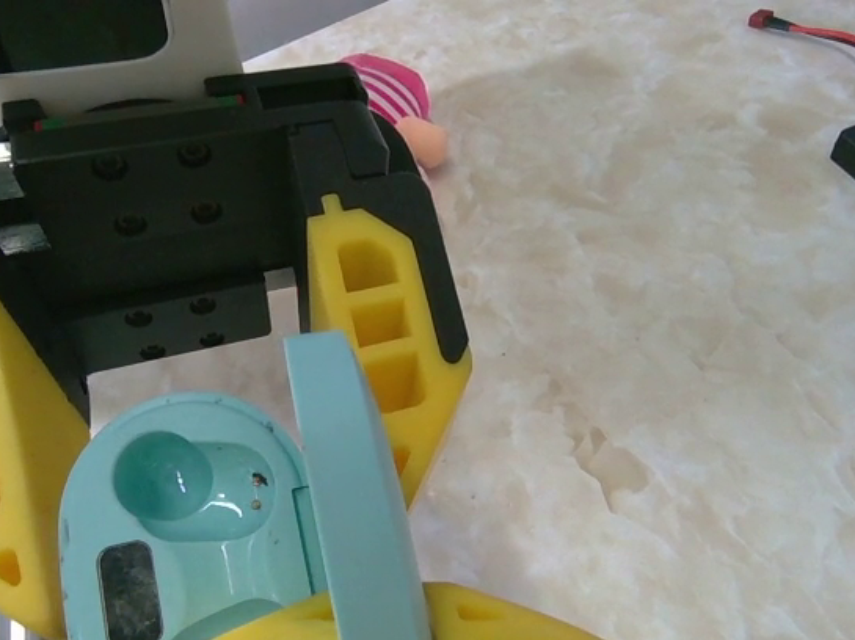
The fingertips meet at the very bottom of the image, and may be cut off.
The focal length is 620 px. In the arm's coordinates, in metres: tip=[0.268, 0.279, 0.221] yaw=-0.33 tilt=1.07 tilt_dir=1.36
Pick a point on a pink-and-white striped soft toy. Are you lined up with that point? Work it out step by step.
Pink-and-white striped soft toy: at (397, 90)
Spot straight below the gripper: (385, 616)
Error right in the picture ≈ -0.018 m
Error up in the picture ≈ 0.383 m
Picture right, in the arm's axes = (cos(yaw), sin(yaw)) = (cos(-0.33), sin(-0.33)) = (0.946, -0.324)
Picture up, in the arm's axes = (-sin(yaw), cos(yaw)) = (0.324, 0.946)
Move = error right × picture right + error up × picture up = -0.018 × (0.946, -0.324) + 0.383 × (0.324, 0.946) = (0.107, 0.368) m
Target = tip + move = (0.268, 0.279) + (0.107, 0.368) = (0.375, 0.647) m
Length of the move = √(0.107² + 0.368²) = 0.383 m
Lined up (within 0.02 m)? 0.383 ≥ 0.02, so no
